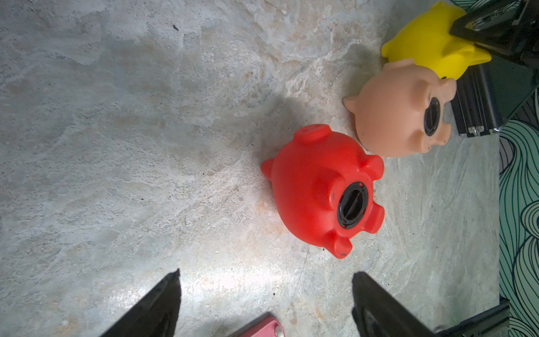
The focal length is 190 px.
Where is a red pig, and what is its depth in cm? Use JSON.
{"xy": [308, 187], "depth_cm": 16.1}
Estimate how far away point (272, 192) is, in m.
0.245
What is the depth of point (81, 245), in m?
0.169
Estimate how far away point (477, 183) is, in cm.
48.2
